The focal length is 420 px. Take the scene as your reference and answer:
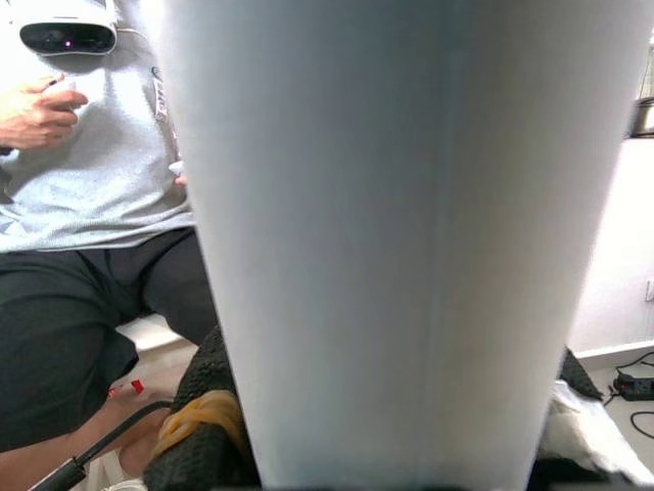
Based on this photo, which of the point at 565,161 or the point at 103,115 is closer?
the point at 565,161

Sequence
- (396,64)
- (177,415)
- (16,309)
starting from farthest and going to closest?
(16,309)
(177,415)
(396,64)

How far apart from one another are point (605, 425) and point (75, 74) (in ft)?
2.932

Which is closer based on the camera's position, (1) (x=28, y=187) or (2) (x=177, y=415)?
(2) (x=177, y=415)

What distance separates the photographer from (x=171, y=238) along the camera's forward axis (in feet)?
2.746

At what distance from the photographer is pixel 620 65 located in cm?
5.0

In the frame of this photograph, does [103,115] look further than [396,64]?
Yes

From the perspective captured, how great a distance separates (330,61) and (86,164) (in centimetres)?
86.0

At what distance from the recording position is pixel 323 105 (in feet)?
0.164

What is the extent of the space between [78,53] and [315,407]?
872 millimetres

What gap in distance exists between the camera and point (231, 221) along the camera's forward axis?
5.8cm

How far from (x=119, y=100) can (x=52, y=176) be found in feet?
0.610

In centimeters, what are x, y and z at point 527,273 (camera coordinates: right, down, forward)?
(2.6, 0.5, 5.3)

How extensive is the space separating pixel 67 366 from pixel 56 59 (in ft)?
1.717

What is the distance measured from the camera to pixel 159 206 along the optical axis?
84.2 cm

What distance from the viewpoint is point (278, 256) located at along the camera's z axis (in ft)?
0.183

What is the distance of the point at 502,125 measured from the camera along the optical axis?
49mm

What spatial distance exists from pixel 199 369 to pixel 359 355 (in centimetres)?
3.3

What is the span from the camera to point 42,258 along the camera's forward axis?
72.3cm

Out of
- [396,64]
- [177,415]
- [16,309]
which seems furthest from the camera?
[16,309]

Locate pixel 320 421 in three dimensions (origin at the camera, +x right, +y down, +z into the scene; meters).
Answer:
(-0.002, 0.028, 0.063)

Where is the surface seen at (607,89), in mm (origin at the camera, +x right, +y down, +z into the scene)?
(34, -18, 50)

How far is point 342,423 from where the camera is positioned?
0.204 ft
